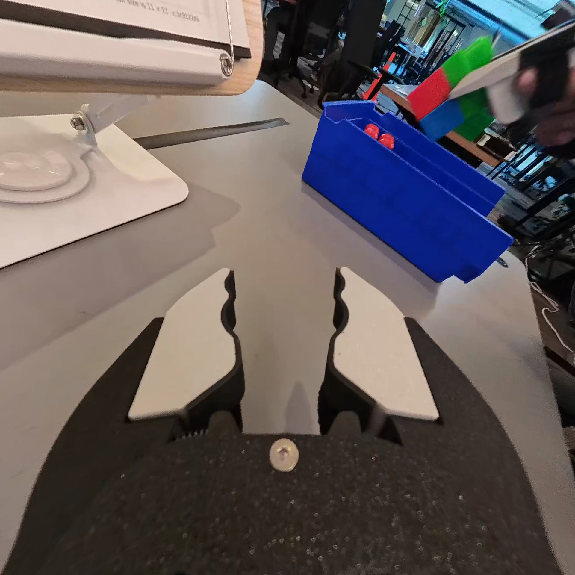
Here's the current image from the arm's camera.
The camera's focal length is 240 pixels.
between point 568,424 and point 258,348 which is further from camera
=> I'd go with point 568,424.
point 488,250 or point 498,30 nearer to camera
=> The nearer one is point 488,250.
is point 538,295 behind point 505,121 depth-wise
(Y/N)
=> Y.
